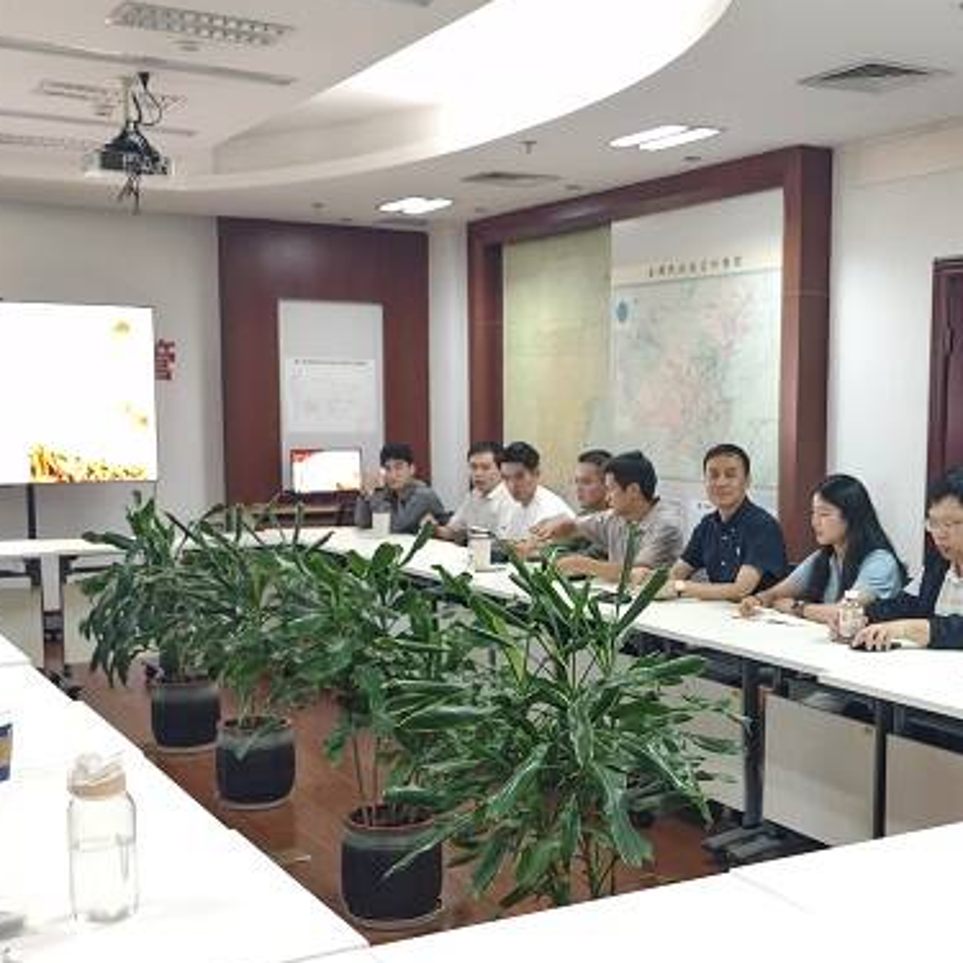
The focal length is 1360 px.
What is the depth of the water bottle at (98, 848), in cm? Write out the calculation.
Endpoints: (102, 752), (102, 923)
Physical span ≈ 24.5 cm
Apparent span = 923 - 752 = 171 px
Depth = focal length * physical span / apparent span = 1360 * 24.5 / 171 = 194.9 cm
